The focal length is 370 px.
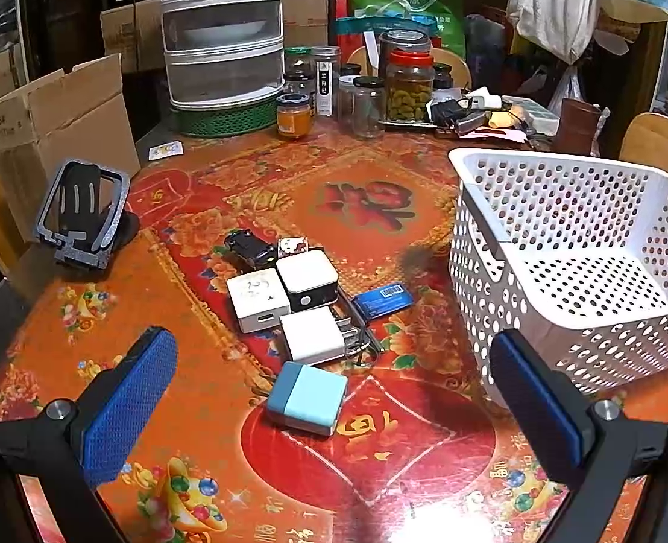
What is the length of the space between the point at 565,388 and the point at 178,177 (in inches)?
22.62

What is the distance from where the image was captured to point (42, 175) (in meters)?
0.323

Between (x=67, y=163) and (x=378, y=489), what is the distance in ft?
1.470

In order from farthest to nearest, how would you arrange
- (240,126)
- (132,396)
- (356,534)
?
1. (240,126)
2. (356,534)
3. (132,396)

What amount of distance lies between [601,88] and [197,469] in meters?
1.340

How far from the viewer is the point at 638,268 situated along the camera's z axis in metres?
0.356

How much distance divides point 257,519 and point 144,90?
1271 mm

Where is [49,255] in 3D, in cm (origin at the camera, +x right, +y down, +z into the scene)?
(-37.2, -0.7, 38.0)

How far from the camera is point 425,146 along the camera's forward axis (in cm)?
62.7

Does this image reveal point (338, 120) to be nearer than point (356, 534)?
No

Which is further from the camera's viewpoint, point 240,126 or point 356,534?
point 240,126

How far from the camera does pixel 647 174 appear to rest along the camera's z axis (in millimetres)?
313

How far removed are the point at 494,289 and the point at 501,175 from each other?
0.146m

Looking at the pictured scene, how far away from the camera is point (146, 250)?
40.1 centimetres

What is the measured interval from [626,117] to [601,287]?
967mm

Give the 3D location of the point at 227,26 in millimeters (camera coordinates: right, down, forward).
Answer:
(-197, -438, 545)

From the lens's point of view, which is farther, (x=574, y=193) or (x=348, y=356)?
(x=574, y=193)

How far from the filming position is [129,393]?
0.082 m

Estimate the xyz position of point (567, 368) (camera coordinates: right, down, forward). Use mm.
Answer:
(144, 65, 193)

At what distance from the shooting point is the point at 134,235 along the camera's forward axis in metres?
0.417

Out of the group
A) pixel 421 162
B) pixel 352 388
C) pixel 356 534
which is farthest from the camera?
pixel 421 162

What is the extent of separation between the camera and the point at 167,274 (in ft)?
1.225

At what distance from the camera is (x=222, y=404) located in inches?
10.51
